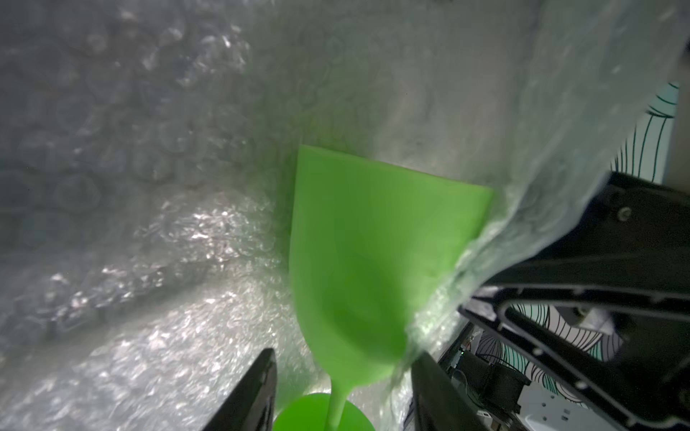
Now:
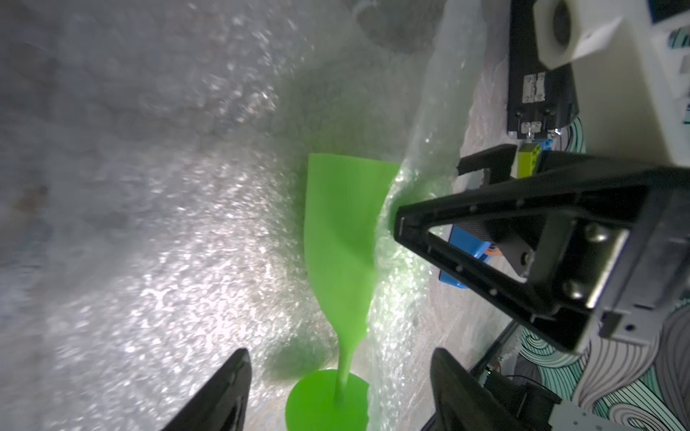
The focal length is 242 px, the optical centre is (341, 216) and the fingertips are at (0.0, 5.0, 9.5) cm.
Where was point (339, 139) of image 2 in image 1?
[340, 120]
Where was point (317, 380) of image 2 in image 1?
[306, 405]
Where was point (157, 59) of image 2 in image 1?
out of view
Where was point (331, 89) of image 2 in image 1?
[332, 42]
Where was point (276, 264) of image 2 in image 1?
[250, 292]
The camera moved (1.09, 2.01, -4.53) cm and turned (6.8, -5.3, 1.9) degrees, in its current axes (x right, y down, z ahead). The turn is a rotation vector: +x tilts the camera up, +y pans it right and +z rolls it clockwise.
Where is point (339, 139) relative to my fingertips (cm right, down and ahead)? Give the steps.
Match in image 1: (340, 120)
Lens distortion: small
Corrected for the turn = (340, 120) rotated by (-6.8, 5.3, -1.9) degrees = (359, 151)
Parallax in x = 359 − 339 = 20 px
Pixels from centre = 359 − 341 = 18 px
Depth = (focal length × move right − pixels from centre × move ahead) ÷ parallax = (242 × 1.09 − 18 × (-4.53)) ÷ 20 = (263.78 − (-81.54)) ÷ 20 = 345.32 ÷ 20 = 17.3 cm
Right of the camera ≈ -0.2 cm
Down from the camera ≈ -5.2 cm
Offset = (right, down, depth) − fingertips = (-0.2, -5.2, 17.3) − (0.0, 5.0, 9.5) = (-0.2, -10.2, 7.8) cm
Is that point where the fingertips would close? no
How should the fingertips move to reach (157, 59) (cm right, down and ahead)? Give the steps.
Match in image 1: out of view, so can't triangulate
Estimated depth ≈ 10.5 cm
Right of the camera ≈ -8.0 cm
Down from the camera ≈ -6.4 cm
Offset = (right, down, depth) − fingertips = (-8.0, -6.4, 10.5) − (0.0, 5.0, 9.5) = (-8.0, -11.4, 1.0) cm
Is that point where the fingertips would close? no
